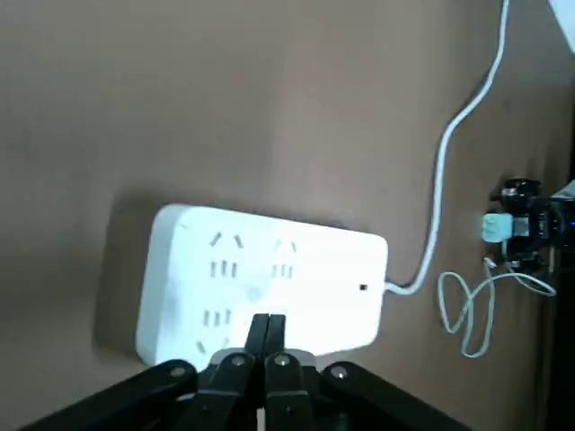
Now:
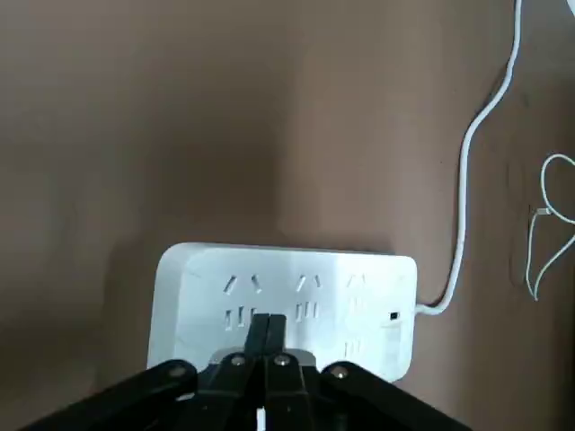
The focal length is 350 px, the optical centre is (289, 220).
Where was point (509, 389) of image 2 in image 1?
[472, 373]
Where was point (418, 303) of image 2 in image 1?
[387, 281]
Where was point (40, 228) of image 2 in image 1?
[54, 178]
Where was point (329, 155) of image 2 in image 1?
[313, 139]
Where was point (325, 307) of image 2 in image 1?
[300, 271]
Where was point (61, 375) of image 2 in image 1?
[65, 307]
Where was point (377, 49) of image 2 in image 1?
[365, 45]
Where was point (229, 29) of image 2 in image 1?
[228, 15]
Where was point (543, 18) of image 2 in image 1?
[529, 28]
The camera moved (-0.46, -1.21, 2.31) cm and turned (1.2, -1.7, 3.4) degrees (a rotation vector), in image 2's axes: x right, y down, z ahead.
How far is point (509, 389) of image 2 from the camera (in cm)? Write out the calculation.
Match in image 1: (472, 373)
Lens distortion: small
With the camera's turn undone = (472, 373) rotated by (-1.2, 1.7, -3.4) degrees = (496, 373)
Shift in y = 373 - 389 = -16 px
Pixels from centre = 373 - 220 = 153 px
Depth = (focal length · move down - pixels from centre · move ahead) / shift = (350 · (-1.21) - 153 · 2.31) / (-16) = (-423.5 - 353.43) / (-16) = -776.93 / (-16) = 48.6 cm
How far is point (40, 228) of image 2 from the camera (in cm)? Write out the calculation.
Match in image 1: (54, 178)
Lens distortion: small
With the camera's turn undone = (54, 178) rotated by (-1.2, 1.7, -3.4) degrees = (67, 200)
Shift in y = 200 - 228 = -28 px
Pixels from centre = 200 - 220 = -20 px
Depth = (focal length · move down - pixels from centre · move ahead) / shift = (350 · (-1.21) - (-20) · 2.31) / (-28) = (-423.5 - (-46.2)) / (-28) = -377.3 / (-28) = 13.5 cm
